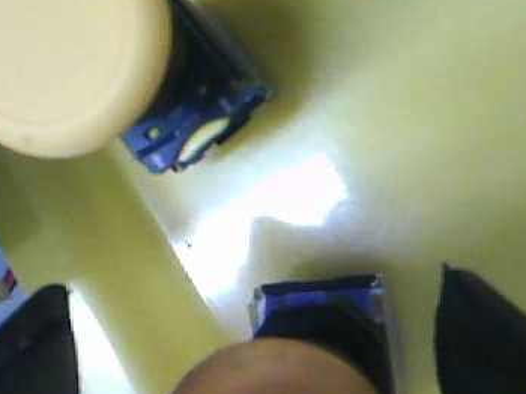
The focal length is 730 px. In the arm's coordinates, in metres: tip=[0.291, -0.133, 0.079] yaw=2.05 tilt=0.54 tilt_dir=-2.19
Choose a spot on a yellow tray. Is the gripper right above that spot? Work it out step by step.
Yellow tray: at (505, 109)
Spot straight below the gripper: (263, 334)
Error right in the image ≈ 0.043 m
Error up in the image ≈ 0.041 m
Image right, in the arm's axes = (cos(yaw), sin(yaw)) = (cos(2.05), sin(2.05)) = (-0.461, 0.887)
Image up, in the arm's axes = (-sin(yaw), cos(yaw)) = (-0.887, -0.461)
Move = error right × image right + error up × image up = 0.043 × (-0.461, 0.887) + 0.041 × (-0.887, -0.461) = (-0.056, 0.019) m
Goal = tip + move = (0.291, -0.133) + (-0.056, 0.019) = (0.235, -0.114) m
Length of the move = √((-0.056)² + 0.019²) = 0.059 m
Lined up (within 0.02 m)? 0.059 ≥ 0.02, so no
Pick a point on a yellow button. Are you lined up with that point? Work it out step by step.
Yellow button: at (59, 14)
Spot straight below the gripper: (263, 334)
Error right in the image ≈ -0.028 m
Error up in the image ≈ 0.051 m
Image right, in the arm's axes = (cos(yaw), sin(yaw)) = (cos(2.05), sin(2.05)) = (-0.461, 0.887)
Image up, in the arm's axes = (-sin(yaw), cos(yaw)) = (-0.887, -0.461)
Move = error right × image right + error up × image up = -0.028 × (-0.461, 0.887) + 0.051 × (-0.887, -0.461) = (-0.032, -0.048) m
Goal = tip + move = (0.291, -0.133) + (-0.032, -0.048) = (0.259, -0.181) m
Length of the move = √((-0.032)² + (-0.048)²) = 0.058 m
Lined up (within 0.02 m)? 0.058 ≥ 0.02, so no
